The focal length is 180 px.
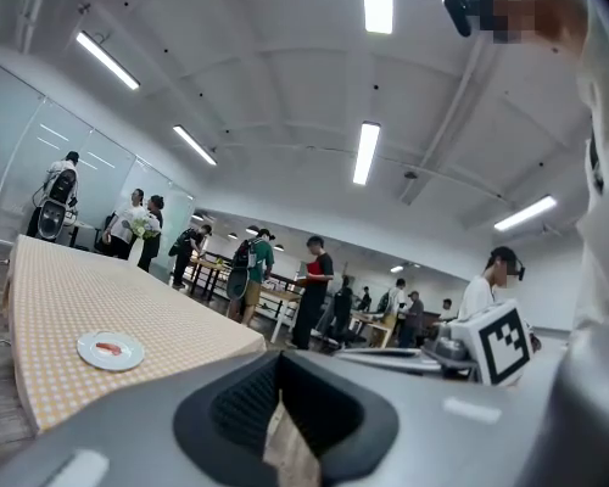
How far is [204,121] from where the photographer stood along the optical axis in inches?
121.15

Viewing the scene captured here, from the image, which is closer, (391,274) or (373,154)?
(373,154)

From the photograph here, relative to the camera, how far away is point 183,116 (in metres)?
3.094

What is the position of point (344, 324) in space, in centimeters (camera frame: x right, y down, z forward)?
(62.2, 120.9, 262.6)

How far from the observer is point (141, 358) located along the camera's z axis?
26.1 cm

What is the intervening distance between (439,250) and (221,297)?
5.110 metres

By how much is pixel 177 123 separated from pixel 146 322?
491.1cm

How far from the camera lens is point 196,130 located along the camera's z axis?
356.0cm

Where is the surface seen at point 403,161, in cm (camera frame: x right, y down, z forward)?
(187.9, -153.9, 319.7)

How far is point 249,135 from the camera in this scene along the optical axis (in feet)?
12.339

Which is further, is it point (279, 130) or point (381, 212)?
point (381, 212)

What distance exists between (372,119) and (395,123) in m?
0.366

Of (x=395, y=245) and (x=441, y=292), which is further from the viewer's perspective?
(x=441, y=292)

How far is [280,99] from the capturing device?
273.6 centimetres

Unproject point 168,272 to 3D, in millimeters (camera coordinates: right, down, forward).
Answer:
(-3694, 749, 4148)

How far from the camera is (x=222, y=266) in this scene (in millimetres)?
3411

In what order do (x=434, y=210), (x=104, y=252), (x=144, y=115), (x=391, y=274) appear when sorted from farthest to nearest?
(x=391, y=274)
(x=434, y=210)
(x=144, y=115)
(x=104, y=252)

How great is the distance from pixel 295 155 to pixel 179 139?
2.916m

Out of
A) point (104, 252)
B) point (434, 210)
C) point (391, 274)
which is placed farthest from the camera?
point (391, 274)

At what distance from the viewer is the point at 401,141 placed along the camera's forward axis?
2.874 metres

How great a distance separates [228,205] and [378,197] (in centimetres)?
370.9

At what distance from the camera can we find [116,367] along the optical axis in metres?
0.196

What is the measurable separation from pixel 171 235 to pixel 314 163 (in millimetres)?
4142
